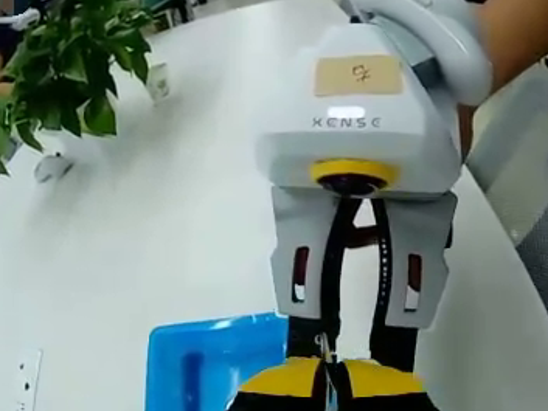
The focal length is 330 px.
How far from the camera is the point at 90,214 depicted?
1.553ft

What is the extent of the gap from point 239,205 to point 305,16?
933mm

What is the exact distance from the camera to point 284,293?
0.153m

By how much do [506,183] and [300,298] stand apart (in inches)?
13.11

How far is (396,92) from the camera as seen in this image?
3.23 inches

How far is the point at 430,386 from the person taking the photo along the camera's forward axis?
0.208m

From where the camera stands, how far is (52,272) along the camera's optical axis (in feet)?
1.330

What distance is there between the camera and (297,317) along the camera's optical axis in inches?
5.85

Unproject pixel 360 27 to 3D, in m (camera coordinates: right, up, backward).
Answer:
(0.027, 0.060, -0.095)

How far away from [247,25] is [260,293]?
108.7 cm

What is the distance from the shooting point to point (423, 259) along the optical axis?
13.2 cm

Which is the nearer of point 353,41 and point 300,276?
point 353,41

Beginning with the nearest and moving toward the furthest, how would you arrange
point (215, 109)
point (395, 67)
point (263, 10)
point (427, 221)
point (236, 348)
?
point (395, 67)
point (427, 221)
point (236, 348)
point (215, 109)
point (263, 10)

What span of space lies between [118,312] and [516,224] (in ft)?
1.614

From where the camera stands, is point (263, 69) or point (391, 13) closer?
point (391, 13)

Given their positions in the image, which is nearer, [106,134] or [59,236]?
[59,236]

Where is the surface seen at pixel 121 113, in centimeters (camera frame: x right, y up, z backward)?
(-38.8, 22.6, -73.9)

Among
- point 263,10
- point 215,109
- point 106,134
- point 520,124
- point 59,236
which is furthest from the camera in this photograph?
point 263,10

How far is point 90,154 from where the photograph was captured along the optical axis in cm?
63.0

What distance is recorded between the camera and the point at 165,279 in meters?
0.349

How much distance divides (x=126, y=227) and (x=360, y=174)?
41.2cm

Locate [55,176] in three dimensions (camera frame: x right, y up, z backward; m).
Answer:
(-0.490, 0.066, -0.607)

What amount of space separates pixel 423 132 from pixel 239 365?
0.251 metres
